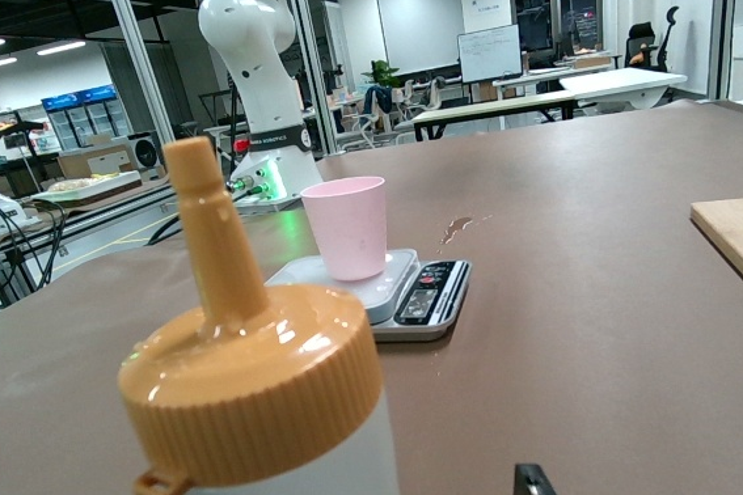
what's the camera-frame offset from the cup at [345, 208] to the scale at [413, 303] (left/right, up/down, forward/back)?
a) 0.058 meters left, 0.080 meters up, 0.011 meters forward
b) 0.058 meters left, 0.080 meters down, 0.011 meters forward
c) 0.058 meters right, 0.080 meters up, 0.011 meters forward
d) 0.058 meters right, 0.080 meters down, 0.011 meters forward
d
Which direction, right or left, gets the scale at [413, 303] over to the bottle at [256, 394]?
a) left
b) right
a
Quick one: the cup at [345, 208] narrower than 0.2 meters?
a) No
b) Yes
b
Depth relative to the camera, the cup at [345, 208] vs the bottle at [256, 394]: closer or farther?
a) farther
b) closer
a
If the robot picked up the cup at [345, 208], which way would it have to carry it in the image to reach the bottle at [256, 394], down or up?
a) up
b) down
b
